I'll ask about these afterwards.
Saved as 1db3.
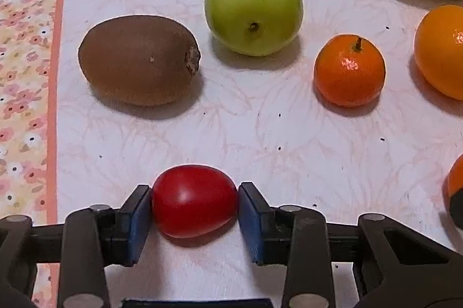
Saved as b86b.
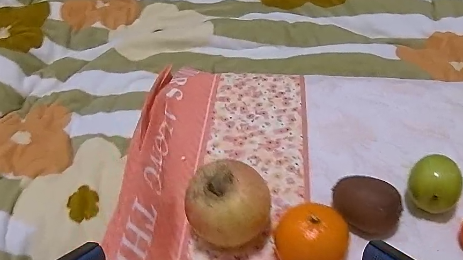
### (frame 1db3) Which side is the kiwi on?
Left.

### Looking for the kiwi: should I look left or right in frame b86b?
Right.

